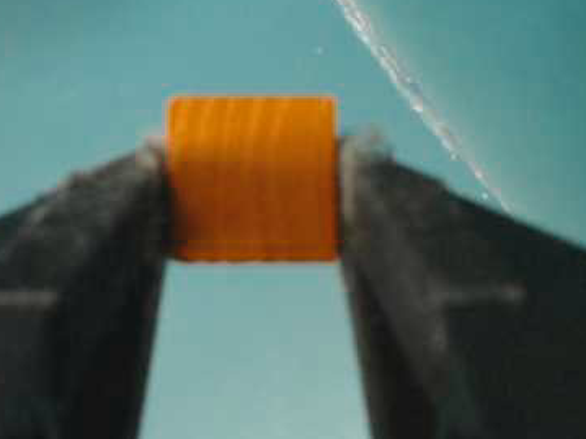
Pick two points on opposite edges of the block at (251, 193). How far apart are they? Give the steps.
Actual span ≈ 2.3 cm
Opposite edges: (251, 97), (251, 261)
Apparent span = 261 - 97 = 164 px
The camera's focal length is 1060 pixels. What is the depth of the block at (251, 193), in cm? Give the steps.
Depth = focal length × actual span / apparent span = 1060 × 2.3 / 164 = 14.9 cm
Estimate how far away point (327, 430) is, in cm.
31.8
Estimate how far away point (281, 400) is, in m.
0.32
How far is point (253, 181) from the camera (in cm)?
14.5
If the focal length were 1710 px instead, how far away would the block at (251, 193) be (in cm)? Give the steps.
Depth = focal length × actual span / apparent span = 1710 × 2.3 / 164 = 24.0 cm
